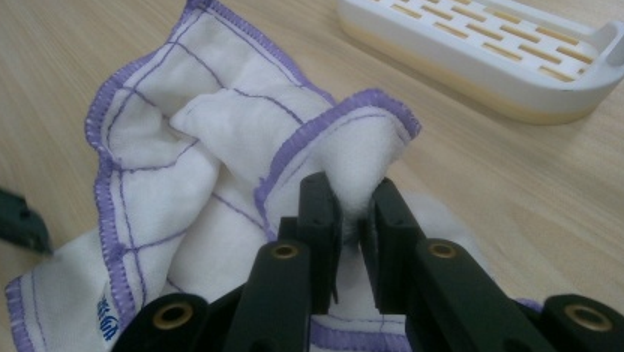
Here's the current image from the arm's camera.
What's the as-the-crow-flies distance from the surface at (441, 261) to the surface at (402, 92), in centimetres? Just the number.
14
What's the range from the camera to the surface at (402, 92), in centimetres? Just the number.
19
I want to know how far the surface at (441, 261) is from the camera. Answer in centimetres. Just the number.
7
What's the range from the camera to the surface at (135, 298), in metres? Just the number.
0.13
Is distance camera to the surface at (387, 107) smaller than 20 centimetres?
Yes.
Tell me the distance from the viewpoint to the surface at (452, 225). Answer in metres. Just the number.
0.14
